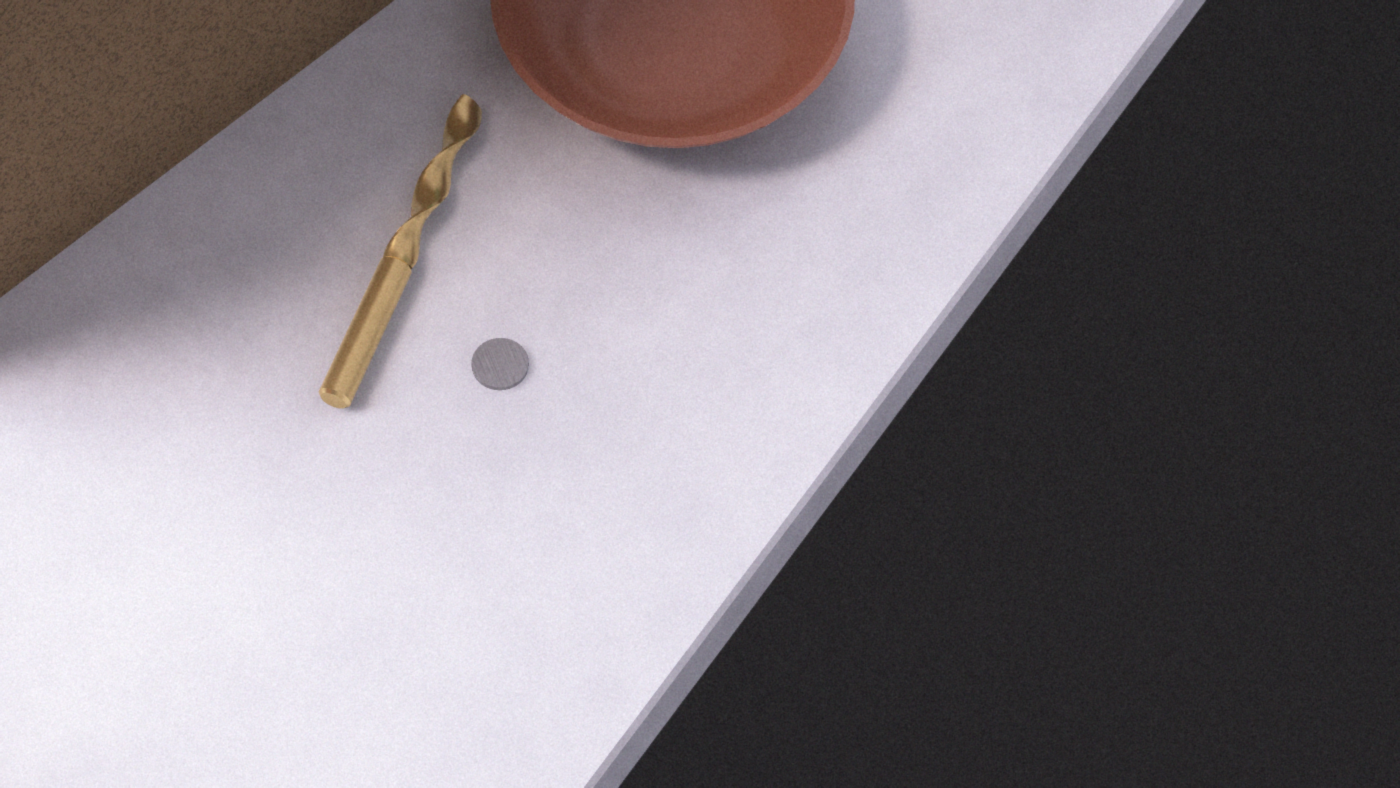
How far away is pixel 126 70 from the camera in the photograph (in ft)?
3.817

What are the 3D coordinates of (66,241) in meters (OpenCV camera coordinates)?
(-0.205, -0.049, 1.208)

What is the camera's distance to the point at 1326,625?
6.991ft

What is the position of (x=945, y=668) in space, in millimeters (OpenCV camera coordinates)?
(139, 156, 2114)

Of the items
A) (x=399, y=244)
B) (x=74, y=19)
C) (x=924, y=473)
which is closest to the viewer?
(x=74, y=19)

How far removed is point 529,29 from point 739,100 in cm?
7.4

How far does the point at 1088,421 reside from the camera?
2.191 meters

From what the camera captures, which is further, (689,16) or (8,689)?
(689,16)

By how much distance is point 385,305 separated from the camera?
3.908ft

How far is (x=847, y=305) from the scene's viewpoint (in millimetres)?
1205

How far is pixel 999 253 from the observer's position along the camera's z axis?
1224 mm

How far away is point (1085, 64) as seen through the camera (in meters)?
1.251

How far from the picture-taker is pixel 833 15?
1233mm

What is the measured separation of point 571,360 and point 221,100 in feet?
0.478

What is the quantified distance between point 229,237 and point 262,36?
0.217 ft

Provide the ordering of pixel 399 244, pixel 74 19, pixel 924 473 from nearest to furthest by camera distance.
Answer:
pixel 74 19 → pixel 399 244 → pixel 924 473

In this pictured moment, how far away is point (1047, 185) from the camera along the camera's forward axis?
4.046ft

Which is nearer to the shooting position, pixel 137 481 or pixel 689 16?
pixel 137 481

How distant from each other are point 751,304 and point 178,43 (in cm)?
20.1

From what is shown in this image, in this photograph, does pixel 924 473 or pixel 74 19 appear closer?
pixel 74 19

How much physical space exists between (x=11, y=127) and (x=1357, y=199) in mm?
1284

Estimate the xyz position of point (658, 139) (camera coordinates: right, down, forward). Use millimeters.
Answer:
(-13, -82, 1201)

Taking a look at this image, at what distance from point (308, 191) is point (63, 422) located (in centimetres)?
11.3
